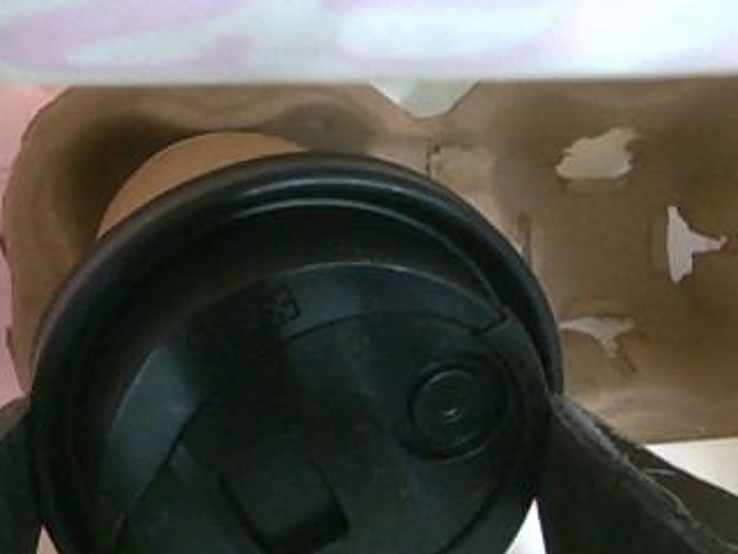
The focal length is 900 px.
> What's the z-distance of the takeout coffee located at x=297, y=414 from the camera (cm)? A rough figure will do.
13 cm
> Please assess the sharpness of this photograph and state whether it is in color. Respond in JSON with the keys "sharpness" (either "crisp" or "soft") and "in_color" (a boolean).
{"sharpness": "soft", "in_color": true}
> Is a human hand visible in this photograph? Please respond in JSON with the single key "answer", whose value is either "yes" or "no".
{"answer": "no"}
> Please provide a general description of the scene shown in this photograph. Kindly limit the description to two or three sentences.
A round black lid, of the kind used on takeout cups, fills much of the foreground, with dark gripper fingers on either side of it. Behind it is a brown molded carrier with torn-looking openings, and a pale surface with pinkish-purple markings runs across the top of the view.
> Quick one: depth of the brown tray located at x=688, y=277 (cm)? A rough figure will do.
28 cm
